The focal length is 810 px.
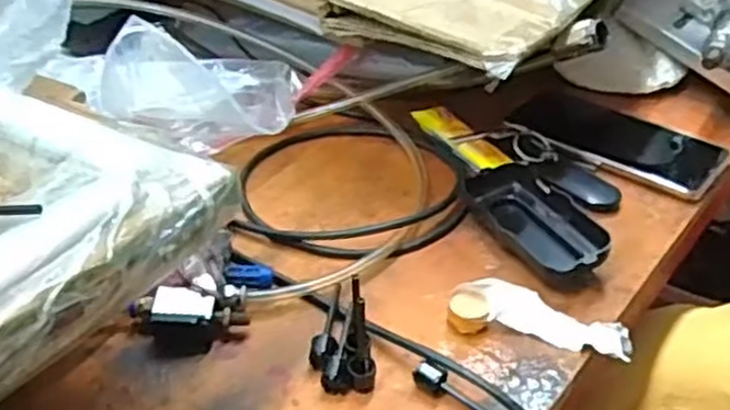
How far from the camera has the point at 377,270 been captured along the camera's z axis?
1.718 feet

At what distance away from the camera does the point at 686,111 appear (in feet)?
2.25

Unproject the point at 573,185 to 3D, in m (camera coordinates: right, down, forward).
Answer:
(0.155, -0.014, 0.600)

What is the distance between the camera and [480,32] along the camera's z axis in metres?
0.54

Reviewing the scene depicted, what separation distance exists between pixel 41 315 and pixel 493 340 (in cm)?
26.7

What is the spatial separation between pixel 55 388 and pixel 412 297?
0.21 m

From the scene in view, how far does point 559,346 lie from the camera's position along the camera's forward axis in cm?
47.2

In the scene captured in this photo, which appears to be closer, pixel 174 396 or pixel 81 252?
pixel 81 252

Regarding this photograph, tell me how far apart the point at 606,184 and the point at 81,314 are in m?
0.41

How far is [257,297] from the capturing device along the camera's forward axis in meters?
0.50

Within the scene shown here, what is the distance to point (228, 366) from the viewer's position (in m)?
0.46

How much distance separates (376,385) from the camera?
1.484 feet

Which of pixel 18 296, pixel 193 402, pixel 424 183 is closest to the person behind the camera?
pixel 18 296

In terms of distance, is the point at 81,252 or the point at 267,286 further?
the point at 267,286

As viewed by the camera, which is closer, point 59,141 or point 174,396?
point 59,141

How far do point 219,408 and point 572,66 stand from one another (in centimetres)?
45.5

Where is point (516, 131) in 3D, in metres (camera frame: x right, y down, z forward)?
(0.120, -0.059, 0.641)

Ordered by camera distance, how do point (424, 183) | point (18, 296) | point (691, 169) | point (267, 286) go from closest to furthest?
point (18, 296), point (267, 286), point (424, 183), point (691, 169)

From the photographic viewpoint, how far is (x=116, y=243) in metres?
0.33

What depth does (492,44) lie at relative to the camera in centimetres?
52.6

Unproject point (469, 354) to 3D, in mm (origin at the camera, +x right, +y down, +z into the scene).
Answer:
(61, 88, 475)

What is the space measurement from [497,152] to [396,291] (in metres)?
0.17

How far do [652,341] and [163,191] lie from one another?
0.40 meters
